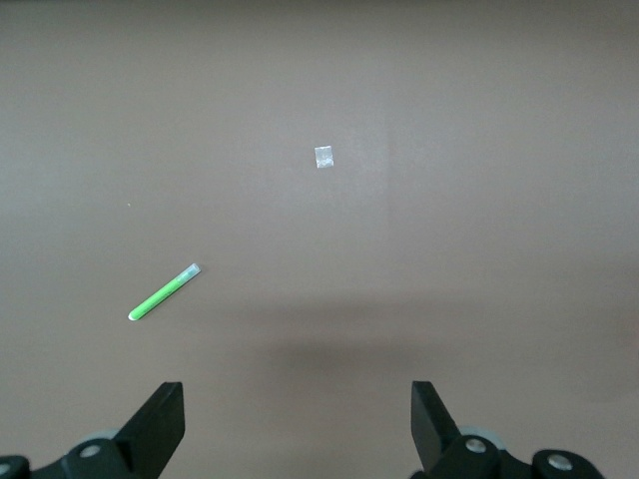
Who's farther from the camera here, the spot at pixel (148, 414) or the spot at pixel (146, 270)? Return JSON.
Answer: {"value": "spot at pixel (146, 270)"}
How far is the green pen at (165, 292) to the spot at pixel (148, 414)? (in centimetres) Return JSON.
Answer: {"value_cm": 47.7}
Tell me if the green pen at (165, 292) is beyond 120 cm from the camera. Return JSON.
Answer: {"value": false}
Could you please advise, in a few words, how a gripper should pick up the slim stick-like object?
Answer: Gently, across its narrow middle.
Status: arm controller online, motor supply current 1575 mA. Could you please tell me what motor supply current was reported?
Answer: The reported motor supply current is 1575 mA.
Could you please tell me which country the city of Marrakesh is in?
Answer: Marrakesh is in Morocco.
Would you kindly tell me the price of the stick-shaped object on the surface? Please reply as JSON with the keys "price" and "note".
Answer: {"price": null, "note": "The price can't be told from the photo."}
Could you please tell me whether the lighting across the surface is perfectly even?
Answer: No, the surface has some darker, shadowy patches, especially toward the lower middle.
